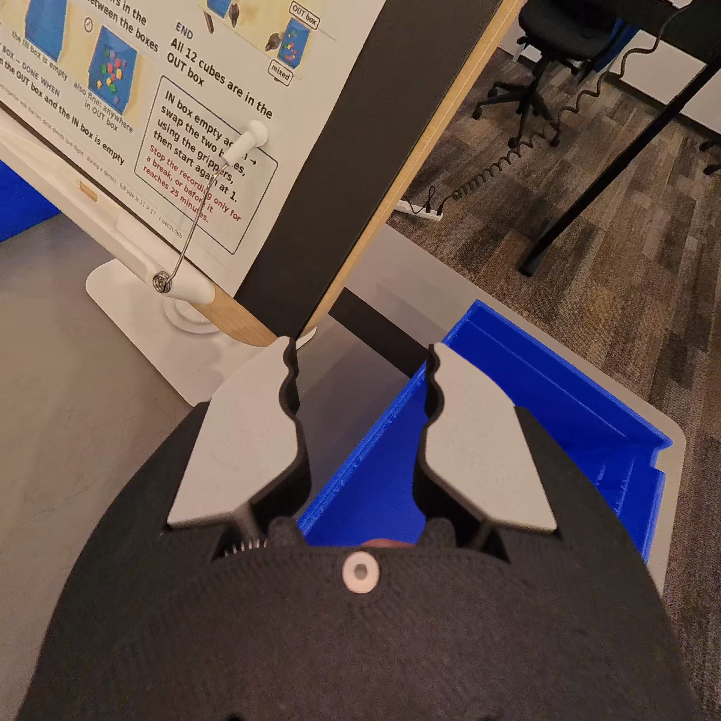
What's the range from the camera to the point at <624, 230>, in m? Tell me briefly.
The point at <624, 230> has a depth from the camera of 1.98 meters.
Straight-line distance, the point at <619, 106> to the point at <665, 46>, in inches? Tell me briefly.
The distance of the point at <619, 106> from the point at <665, 46> is about 19 inches.
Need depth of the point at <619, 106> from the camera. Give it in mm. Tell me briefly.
Looking through the camera, the point at <619, 106> is about 2771 millimeters away.
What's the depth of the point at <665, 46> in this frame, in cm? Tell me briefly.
In camera coordinates, the point at <665, 46> has a depth of 260 centimeters.
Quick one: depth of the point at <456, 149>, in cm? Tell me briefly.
The z-distance from the camera to the point at <456, 149> is 201 centimeters.
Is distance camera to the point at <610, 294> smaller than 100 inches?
yes
